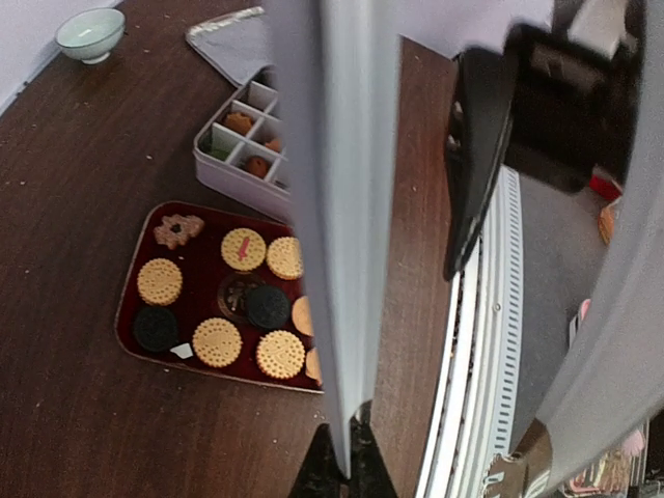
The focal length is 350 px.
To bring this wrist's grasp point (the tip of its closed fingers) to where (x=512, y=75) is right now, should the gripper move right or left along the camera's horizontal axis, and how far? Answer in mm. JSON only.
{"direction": "right", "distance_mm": 59}

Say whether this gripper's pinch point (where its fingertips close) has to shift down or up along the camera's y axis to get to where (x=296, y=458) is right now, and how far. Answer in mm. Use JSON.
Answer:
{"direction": "down", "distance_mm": 144}

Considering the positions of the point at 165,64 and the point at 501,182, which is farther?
the point at 501,182

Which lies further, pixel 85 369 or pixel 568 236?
pixel 568 236

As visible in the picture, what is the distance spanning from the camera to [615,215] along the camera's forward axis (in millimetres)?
569

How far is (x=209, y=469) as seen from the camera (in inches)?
10.93

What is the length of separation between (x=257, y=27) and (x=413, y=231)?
450 millimetres

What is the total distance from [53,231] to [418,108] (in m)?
0.57

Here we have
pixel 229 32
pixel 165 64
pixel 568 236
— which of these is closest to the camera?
pixel 165 64

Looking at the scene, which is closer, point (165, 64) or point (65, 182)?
point (65, 182)

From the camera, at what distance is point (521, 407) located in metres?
0.40

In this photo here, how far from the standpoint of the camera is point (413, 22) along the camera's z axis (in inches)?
26.18

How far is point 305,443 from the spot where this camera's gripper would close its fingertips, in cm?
26.1

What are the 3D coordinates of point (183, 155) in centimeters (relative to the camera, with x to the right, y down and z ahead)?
(-19.4, -12.9, 38.6)

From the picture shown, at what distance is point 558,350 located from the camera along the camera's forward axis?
456 millimetres

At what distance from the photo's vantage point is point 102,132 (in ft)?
1.19

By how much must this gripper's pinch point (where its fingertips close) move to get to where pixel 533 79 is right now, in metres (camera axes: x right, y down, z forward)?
(0.076, -0.125, 0.019)

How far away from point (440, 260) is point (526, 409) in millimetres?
241

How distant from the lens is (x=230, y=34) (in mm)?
486

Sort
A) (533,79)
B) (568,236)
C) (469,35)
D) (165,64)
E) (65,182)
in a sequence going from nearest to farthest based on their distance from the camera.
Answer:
(533,79) → (65,182) → (165,64) → (568,236) → (469,35)

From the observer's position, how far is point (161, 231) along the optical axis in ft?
1.09

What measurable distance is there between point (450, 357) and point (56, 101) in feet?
2.13

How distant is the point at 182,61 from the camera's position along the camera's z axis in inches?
17.31

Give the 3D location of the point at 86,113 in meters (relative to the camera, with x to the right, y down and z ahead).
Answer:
(-0.349, -0.200, 0.362)

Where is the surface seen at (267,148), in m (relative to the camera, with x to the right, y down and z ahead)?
(-0.081, -0.122, 0.364)

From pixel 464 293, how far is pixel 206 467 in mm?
366

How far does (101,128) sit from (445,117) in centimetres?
54.5
